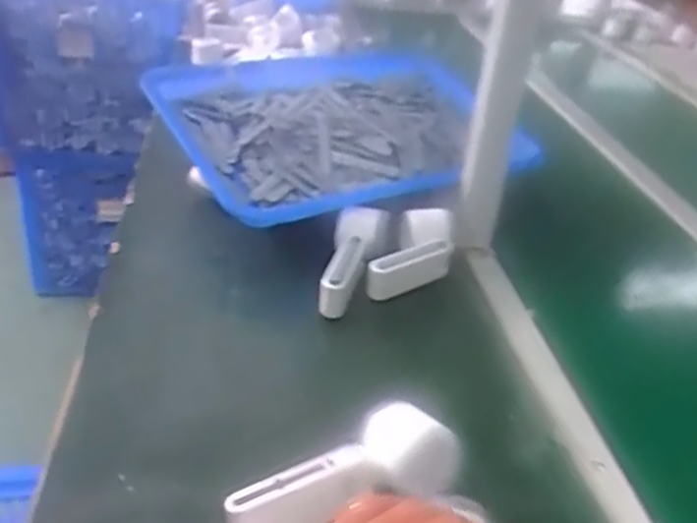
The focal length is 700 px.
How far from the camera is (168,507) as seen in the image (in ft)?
1.65

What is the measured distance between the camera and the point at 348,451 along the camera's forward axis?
0.48 metres

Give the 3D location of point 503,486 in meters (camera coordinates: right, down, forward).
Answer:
(0.121, 0.176, 0.550)

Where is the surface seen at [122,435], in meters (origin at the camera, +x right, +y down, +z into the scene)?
(-0.173, 0.134, 0.539)

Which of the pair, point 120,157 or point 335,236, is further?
point 120,157

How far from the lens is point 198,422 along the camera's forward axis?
56.6 cm

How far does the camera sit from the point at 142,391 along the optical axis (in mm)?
581

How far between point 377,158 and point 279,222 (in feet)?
0.49

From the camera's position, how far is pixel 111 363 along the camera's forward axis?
0.60 m

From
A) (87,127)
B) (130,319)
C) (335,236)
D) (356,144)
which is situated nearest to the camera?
(130,319)

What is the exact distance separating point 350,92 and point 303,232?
0.22 metres

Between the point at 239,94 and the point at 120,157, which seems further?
the point at 120,157

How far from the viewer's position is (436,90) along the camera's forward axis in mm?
978

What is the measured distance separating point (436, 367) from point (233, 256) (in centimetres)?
23.4

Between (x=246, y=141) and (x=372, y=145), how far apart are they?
0.468ft

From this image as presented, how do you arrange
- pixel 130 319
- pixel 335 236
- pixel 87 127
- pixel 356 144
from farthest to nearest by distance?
1. pixel 87 127
2. pixel 356 144
3. pixel 335 236
4. pixel 130 319

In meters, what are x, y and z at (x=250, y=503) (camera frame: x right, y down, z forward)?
(-0.062, 0.154, 0.446)

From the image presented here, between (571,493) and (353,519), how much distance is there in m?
0.22

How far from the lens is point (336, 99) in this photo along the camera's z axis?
0.84 m

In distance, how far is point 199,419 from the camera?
570 mm

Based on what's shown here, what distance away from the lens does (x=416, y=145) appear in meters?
0.85

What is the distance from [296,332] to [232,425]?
0.417 feet

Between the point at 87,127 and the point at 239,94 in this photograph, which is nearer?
the point at 239,94
